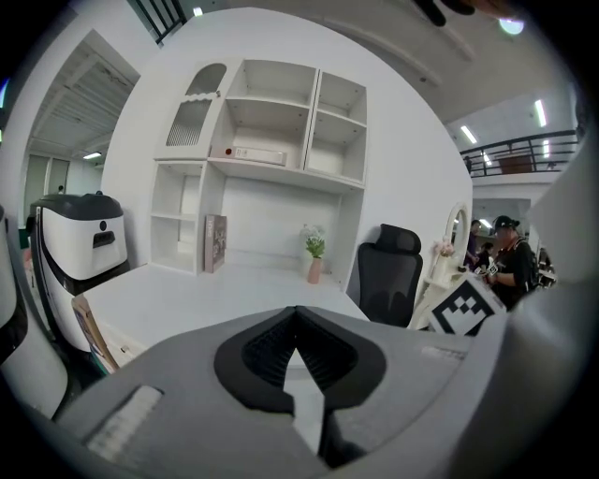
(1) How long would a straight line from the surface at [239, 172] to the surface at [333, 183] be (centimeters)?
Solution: Straight line: 46.9 cm.
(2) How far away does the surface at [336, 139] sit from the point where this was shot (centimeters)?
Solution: Somewhere near 73.1 cm.
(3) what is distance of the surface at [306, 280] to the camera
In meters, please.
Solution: I'd say 0.733 m.
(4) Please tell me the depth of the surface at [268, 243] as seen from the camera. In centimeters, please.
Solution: Roughly 82.0 cm from the viewpoint.
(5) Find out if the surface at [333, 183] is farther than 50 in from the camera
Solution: No.
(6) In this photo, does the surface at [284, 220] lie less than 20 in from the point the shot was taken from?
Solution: No.
